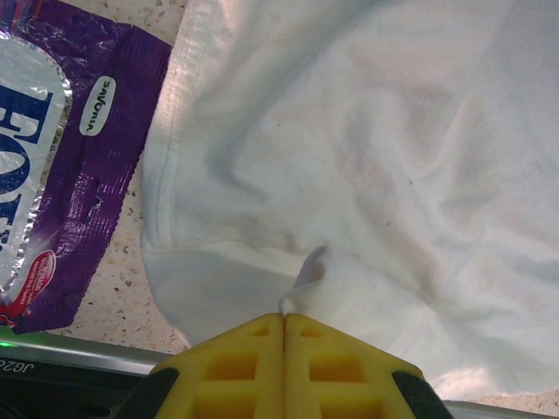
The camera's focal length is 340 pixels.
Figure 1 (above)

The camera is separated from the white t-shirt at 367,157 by 0.156 m.
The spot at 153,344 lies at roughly 0.175 m from the camera.
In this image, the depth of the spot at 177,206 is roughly 0.149 m.
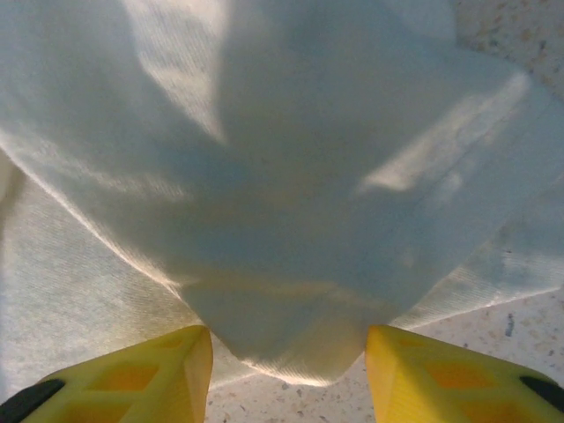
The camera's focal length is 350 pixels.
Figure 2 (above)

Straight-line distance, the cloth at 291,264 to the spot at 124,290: 0.046 m.
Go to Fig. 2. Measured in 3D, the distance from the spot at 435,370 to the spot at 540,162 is 0.069 m.
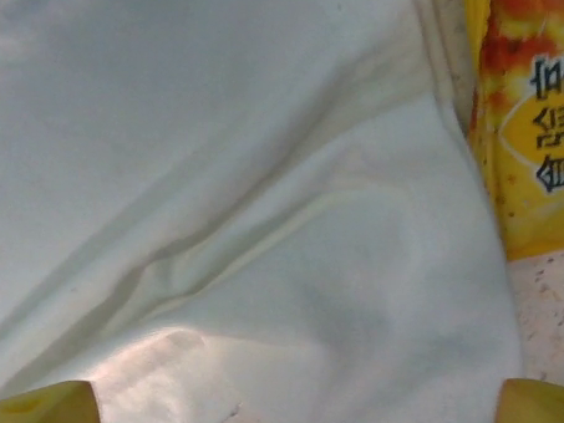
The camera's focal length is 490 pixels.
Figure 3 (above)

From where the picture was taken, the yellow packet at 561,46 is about 0.107 m away.
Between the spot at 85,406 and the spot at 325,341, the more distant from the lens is the spot at 325,341.
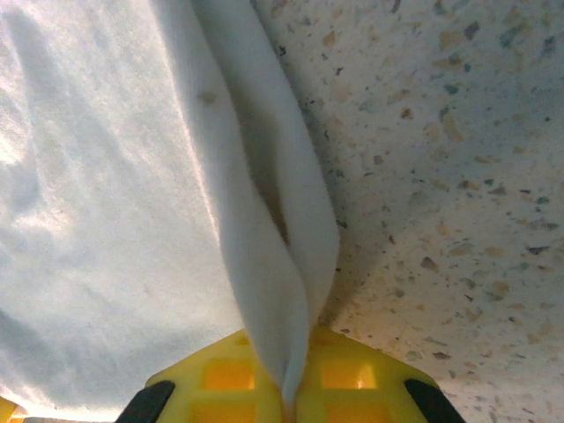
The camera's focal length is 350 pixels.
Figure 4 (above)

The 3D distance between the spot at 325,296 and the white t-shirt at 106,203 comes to 0.078 m.
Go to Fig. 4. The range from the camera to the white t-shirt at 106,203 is 0.112 m.
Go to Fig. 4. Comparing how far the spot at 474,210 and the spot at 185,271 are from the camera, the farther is the spot at 185,271.
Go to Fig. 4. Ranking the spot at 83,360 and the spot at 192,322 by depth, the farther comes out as the spot at 83,360.
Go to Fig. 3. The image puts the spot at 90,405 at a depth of 0.091 m.
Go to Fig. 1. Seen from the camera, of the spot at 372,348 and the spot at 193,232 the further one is the spot at 193,232.
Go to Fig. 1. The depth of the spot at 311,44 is 0.143 m.
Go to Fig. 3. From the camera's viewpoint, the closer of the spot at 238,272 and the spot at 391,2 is the spot at 391,2.
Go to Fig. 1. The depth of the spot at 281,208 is 0.156 m.
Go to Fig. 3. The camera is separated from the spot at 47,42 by 0.136 m.
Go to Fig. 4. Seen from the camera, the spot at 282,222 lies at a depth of 0.080 m.
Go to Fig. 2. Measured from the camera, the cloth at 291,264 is 0.093 m away.
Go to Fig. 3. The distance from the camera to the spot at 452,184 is 0.135 m.
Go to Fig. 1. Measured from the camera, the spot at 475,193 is 0.173 m away.
